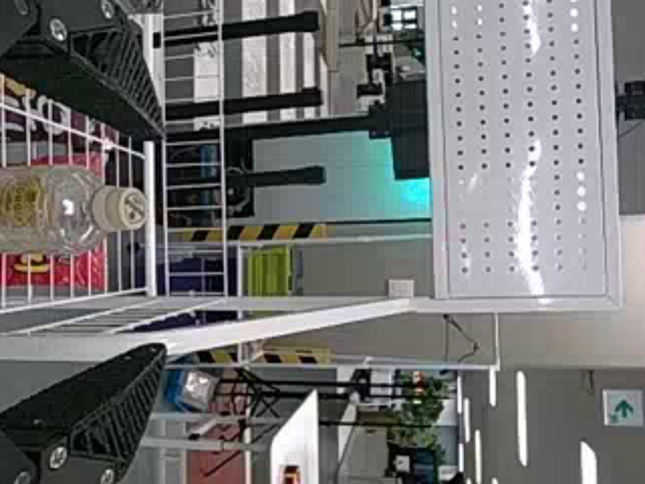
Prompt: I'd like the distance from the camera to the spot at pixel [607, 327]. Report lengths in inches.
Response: I'd estimate 75.0 inches.

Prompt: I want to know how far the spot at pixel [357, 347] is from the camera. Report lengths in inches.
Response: 83.8 inches from the camera.

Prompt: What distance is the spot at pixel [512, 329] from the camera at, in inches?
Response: Somewhere near 78.4 inches.

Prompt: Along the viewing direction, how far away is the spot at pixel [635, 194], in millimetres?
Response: About 2466 millimetres.

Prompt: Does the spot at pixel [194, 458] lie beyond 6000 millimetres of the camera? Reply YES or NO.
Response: NO

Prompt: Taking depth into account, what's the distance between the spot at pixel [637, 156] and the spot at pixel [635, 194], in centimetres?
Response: I'd say 22.0 centimetres.

